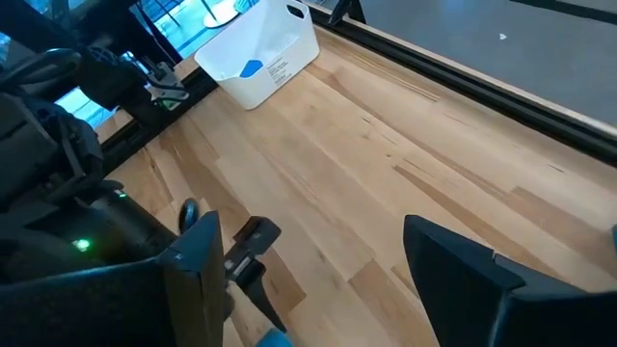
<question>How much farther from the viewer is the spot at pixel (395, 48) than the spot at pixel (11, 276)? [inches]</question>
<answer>Along the optical axis, the spot at pixel (395, 48) is offset behind the spot at pixel (11, 276) by 13.5 inches.</answer>
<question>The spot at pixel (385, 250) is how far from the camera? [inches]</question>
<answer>The spot at pixel (385, 250) sits 13.6 inches from the camera.</answer>
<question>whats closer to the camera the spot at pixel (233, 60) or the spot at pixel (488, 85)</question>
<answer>Of the spot at pixel (233, 60) and the spot at pixel (488, 85), the camera is closer to the spot at pixel (488, 85).</answer>
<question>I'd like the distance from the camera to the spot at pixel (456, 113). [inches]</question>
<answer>Looking through the camera, the spot at pixel (456, 113) is about 15.9 inches away.</answer>
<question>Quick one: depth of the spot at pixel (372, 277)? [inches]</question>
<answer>The camera sees the spot at pixel (372, 277) at a depth of 13.1 inches.</answer>
